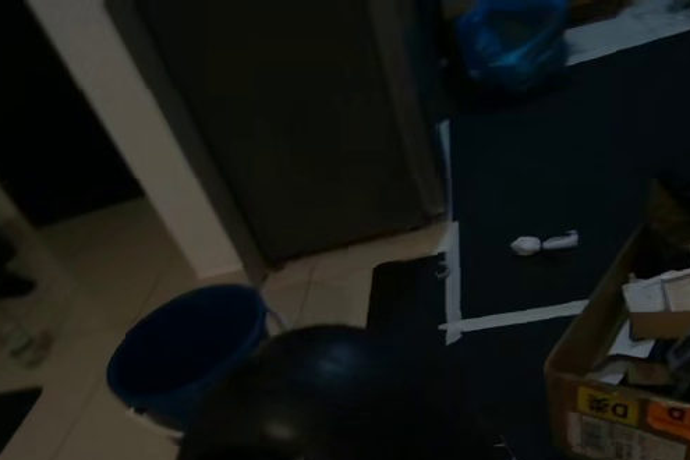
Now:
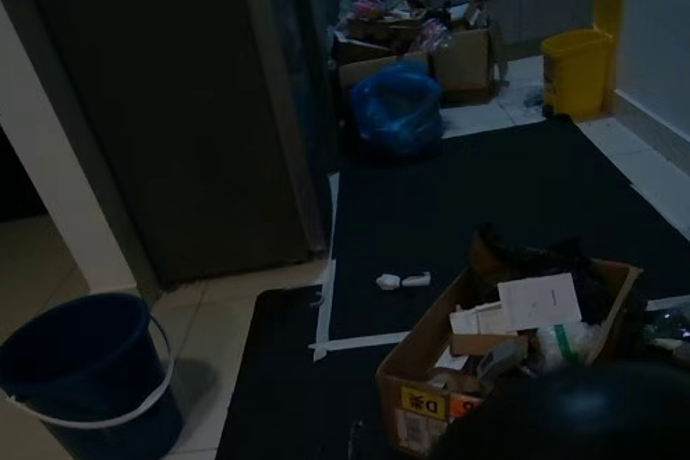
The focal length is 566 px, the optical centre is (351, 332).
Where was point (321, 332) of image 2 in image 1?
[451, 309]
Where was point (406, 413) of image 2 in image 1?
[582, 416]
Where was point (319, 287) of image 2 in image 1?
[442, 256]
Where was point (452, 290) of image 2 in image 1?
[625, 256]
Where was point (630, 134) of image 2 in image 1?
out of view
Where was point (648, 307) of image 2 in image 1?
out of view
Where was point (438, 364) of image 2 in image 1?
[613, 351]
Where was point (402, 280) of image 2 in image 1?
[542, 243]
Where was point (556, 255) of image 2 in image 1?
out of view
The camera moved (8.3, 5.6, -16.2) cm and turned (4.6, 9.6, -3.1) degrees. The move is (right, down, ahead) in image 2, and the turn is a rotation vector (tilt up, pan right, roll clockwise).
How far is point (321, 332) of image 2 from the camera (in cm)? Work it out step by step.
Same point in image 1: (451, 309)
Lens distortion: small
With the camera's turn undone = (451, 309) rotated by (-4.6, -9.6, 3.1) degrees = (355, 357)
Shift in x = 355 - 321 = 34 px
Pixels from centre = 355 - 351 = 4 px
Depth = (focal length * move right - pixels from centre * move ahead) / shift = (566 * 8.3 - 4 * (-16.2)) / 34 = (4697.8 - (-64.8)) / 34 = 4762.6 / 34 = 140.1 cm
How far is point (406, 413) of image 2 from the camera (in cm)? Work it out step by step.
Same point in image 1: (582, 416)
Lens distortion: small
With the camera's turn undone = (582, 416) rotated by (-4.6, -9.6, 3.1) degrees = (474, 467)
Shift in x = 474 - 406 = 68 px
Pixels from centre = 474 - 351 = 123 px
Depth = (focal length * move right - pixels from centre * move ahead) / shift = (566 * 8.3 - 123 * (-16.2)) / 68 = (4697.8 - (-1992.6)) / 68 = 6690.4 / 68 = 98.4 cm
